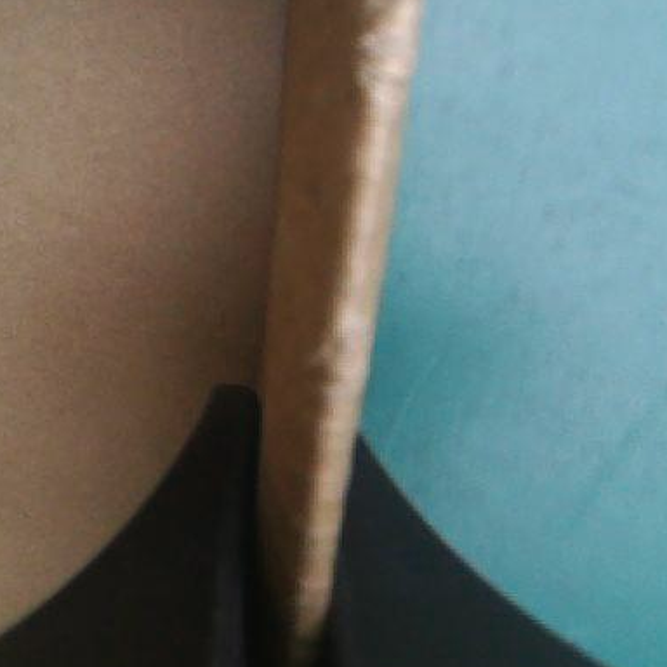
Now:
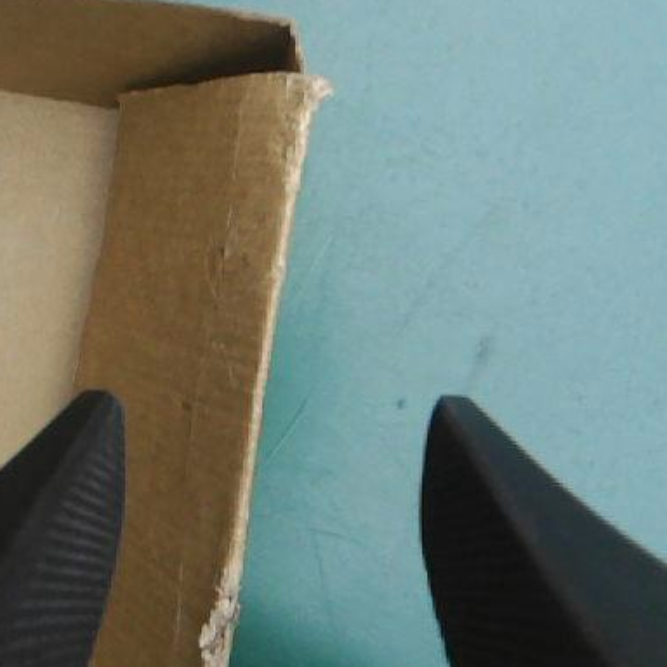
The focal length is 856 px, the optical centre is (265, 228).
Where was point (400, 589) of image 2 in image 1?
out of view
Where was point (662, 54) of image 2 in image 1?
out of view
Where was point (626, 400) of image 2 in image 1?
out of view
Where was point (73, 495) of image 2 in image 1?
on the gripper
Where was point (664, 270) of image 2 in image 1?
out of view
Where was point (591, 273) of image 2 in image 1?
out of view
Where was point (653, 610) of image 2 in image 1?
on the gripper
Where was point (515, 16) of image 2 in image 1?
out of view
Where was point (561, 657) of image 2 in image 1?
on the gripper
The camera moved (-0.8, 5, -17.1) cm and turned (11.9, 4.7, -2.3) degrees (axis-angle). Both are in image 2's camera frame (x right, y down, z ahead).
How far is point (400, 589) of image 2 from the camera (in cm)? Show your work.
Match in image 1: out of view, so can't triangulate
Depth by eye ≈ 31.5 cm
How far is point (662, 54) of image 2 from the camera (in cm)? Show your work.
Match in image 1: out of view, so can't triangulate
Depth by eye ≈ 34.3 cm
